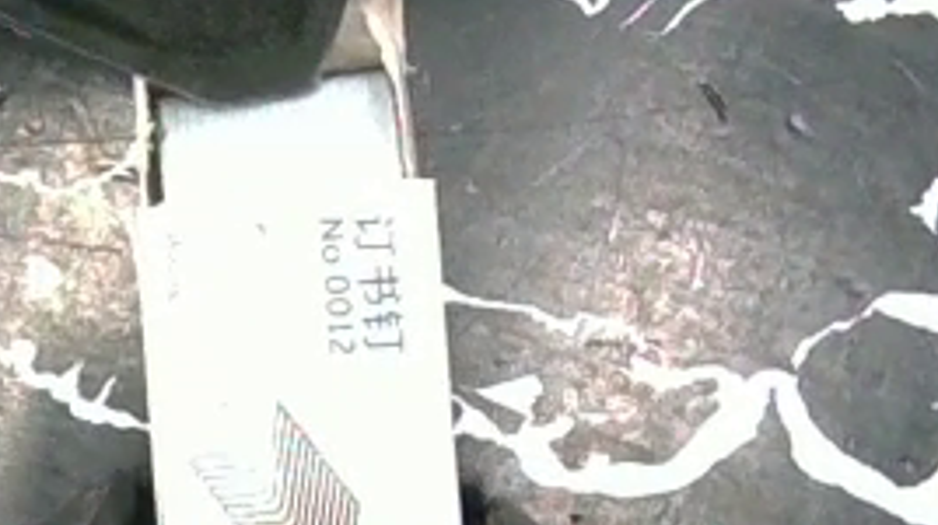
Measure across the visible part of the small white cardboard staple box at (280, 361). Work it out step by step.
Real size ≈ 2.9 cm
Edge pixels: (148, 373), (444, 347)
Apparent size = √((444 − 148)² + (373 − 347)²) = 297 px
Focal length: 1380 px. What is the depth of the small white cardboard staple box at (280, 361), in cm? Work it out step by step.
Depth = focal length × real size ÷ apparent size = 1380 × 2.9 ÷ 297 = 13.5 cm
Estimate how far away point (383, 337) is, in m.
0.133
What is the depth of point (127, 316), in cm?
15.0
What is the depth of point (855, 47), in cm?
15.0
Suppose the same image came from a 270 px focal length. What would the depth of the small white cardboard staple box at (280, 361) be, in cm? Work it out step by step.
Depth = focal length × real size ÷ apparent size = 270 × 2.9 ÷ 297 = 2.6 cm
